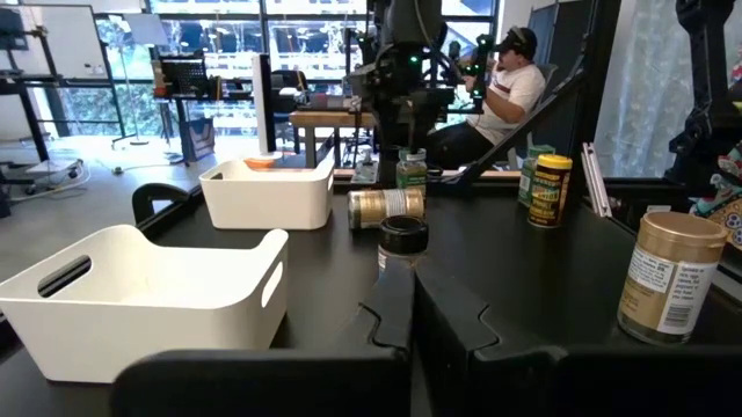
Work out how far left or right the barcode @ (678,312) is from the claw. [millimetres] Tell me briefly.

The off-center distance of the barcode @ (678,312) from the gripper centerline is 257 millimetres right.

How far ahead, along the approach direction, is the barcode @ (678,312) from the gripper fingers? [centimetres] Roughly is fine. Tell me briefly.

The gripper's remaining advance to be level with the barcode @ (678,312) is 18 centimetres.

